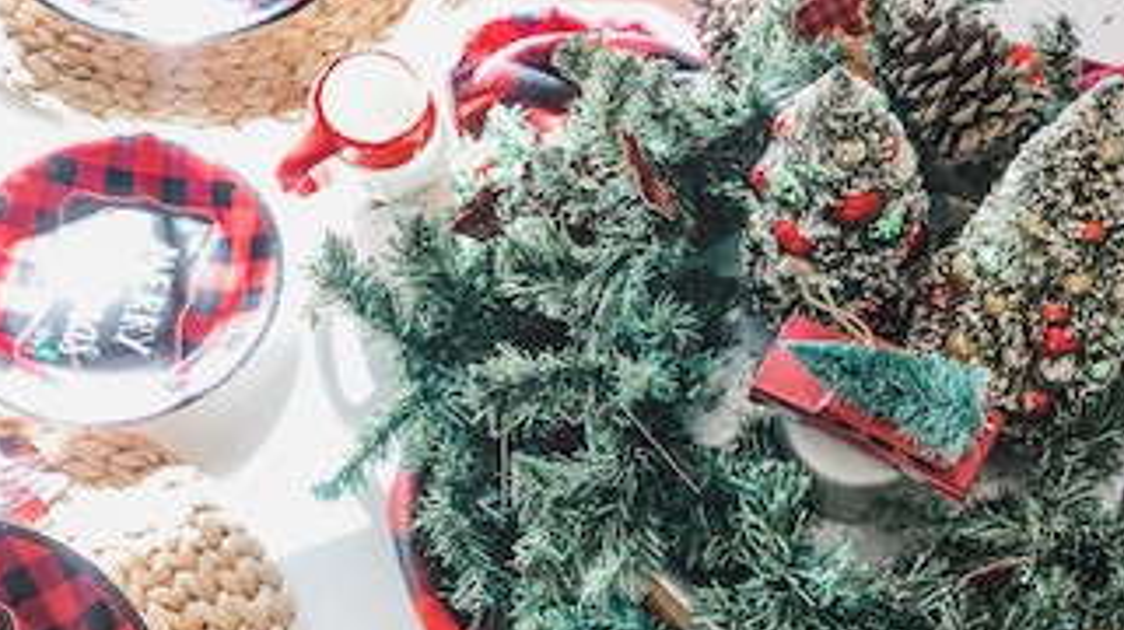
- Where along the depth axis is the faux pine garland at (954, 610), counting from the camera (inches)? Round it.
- 61 in
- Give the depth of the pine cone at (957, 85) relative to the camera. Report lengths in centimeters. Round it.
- 164 cm
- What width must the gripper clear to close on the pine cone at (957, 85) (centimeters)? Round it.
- 9 cm
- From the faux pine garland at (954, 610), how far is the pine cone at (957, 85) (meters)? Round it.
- 0.29 m
